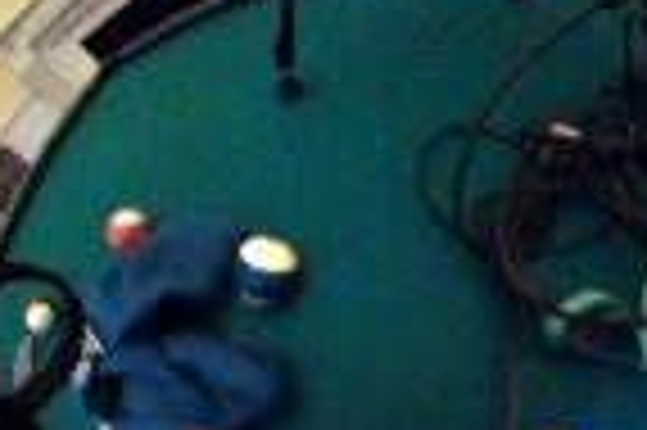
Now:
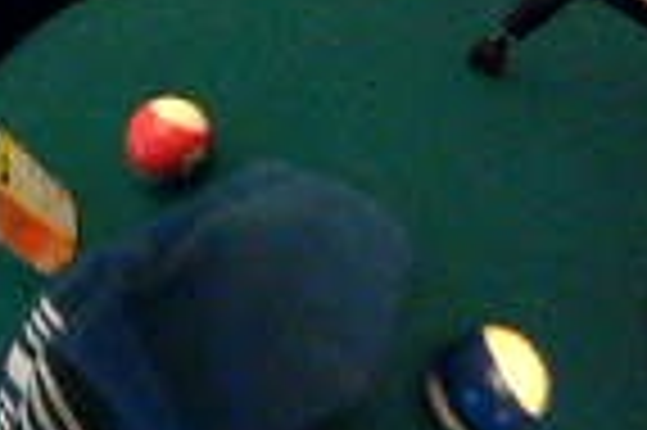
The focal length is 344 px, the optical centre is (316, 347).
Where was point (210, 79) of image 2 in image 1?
[143, 189]
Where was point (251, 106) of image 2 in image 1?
[162, 195]
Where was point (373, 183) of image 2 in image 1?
[217, 206]
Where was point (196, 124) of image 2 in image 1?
[131, 219]
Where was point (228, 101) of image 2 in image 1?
[152, 198]
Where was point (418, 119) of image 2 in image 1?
[240, 157]
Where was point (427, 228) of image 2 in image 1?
[243, 214]
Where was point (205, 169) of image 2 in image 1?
[148, 238]
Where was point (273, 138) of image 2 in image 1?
[173, 207]
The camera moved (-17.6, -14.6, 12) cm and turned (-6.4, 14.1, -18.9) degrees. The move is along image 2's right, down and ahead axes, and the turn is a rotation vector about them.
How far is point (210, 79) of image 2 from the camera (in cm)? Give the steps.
Match in image 1: (143, 189)
Lens distortion: too large to triangulate
Depth ≈ 24.9 cm
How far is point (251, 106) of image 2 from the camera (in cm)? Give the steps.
Match in image 1: (162, 195)
Lens distortion: too large to triangulate
Depth ≈ 23.6 cm
